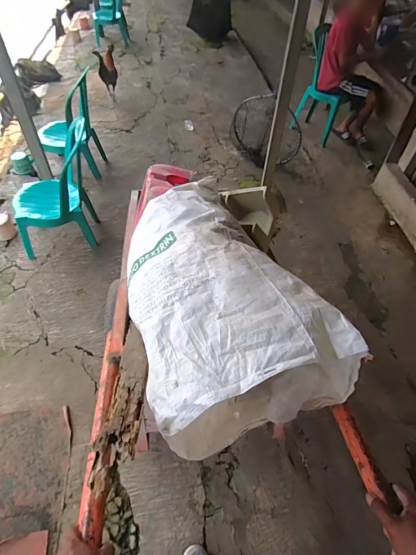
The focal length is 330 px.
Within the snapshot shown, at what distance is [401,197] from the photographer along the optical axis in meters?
2.405

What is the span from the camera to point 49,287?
1.862m

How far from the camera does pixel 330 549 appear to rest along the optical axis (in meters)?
1.195

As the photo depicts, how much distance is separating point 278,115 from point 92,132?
55.58 inches

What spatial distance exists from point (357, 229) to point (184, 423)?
79.26 inches

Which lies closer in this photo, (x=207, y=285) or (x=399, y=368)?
(x=207, y=285)

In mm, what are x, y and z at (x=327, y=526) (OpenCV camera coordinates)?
(451, 938, 1236)

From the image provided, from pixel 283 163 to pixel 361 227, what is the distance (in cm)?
92.1

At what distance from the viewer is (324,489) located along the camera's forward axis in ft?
4.290

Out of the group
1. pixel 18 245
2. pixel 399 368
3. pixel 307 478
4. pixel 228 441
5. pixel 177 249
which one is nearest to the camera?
pixel 228 441

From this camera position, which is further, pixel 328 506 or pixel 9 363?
pixel 9 363

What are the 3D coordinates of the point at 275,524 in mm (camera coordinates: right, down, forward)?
(258, 946, 1257)

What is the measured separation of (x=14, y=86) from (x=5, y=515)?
2.017 meters

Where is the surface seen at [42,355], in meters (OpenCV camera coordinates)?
(-0.815, 0.385, 1.616)

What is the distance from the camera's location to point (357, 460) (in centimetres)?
61.9

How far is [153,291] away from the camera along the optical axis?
0.653 meters

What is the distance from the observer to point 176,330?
56.2 cm

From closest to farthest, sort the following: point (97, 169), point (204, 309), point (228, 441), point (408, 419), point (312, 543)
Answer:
point (204, 309) → point (228, 441) → point (312, 543) → point (408, 419) → point (97, 169)

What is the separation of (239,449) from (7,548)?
903 mm

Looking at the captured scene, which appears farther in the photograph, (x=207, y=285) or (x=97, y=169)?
(x=97, y=169)

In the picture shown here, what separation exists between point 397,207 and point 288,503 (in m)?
2.183

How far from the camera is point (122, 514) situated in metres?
1.245

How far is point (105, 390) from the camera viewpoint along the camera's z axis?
0.712m
